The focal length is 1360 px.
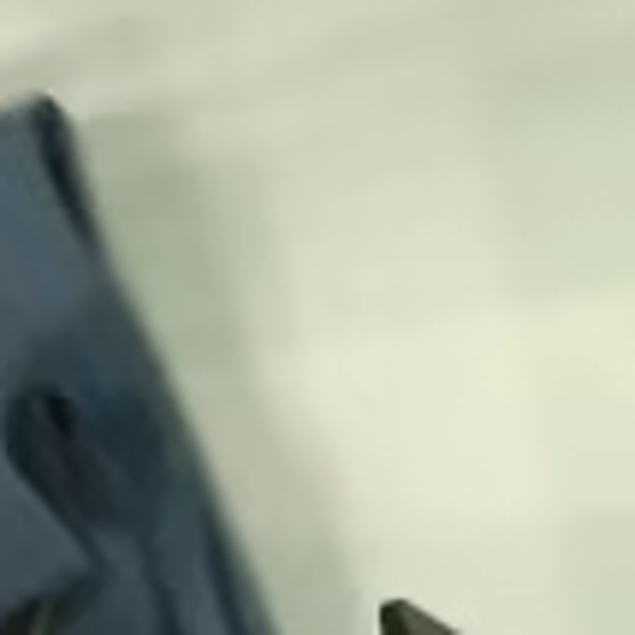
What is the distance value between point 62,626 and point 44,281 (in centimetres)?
8.2

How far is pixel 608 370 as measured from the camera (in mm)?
242

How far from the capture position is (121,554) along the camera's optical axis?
29.8 cm

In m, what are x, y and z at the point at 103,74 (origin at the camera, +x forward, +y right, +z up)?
(0.269, -0.042, 0.048)

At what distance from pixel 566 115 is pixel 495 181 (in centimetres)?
1.7

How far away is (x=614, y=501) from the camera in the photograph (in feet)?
0.810

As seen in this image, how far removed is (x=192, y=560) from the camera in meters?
0.290

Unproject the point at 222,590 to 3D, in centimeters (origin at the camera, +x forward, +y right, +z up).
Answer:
(28.9, -2.0, -5.9)

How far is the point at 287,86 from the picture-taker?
252 millimetres

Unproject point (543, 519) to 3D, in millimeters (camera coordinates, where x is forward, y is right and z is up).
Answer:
(253, 41, -37)

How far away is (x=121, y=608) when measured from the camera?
300 millimetres

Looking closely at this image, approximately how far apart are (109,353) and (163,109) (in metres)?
0.055

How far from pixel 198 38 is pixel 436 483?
0.096m

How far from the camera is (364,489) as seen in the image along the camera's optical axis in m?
0.268

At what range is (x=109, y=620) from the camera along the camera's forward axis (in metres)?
0.302

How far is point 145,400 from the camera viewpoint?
286 mm

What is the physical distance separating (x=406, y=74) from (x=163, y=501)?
10.7cm

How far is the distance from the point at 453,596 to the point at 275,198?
0.084 metres
